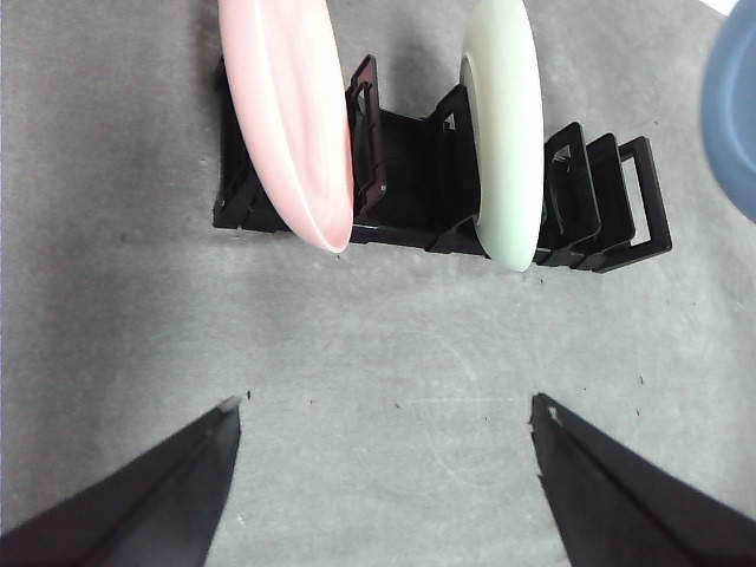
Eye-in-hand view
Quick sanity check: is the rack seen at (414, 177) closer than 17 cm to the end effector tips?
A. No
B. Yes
A.
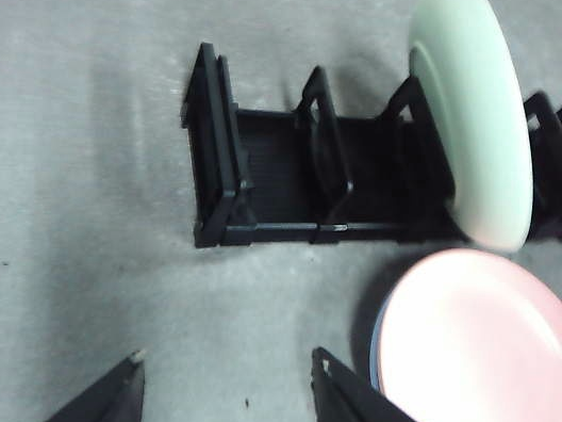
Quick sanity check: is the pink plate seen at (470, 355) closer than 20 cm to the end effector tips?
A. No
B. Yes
A.
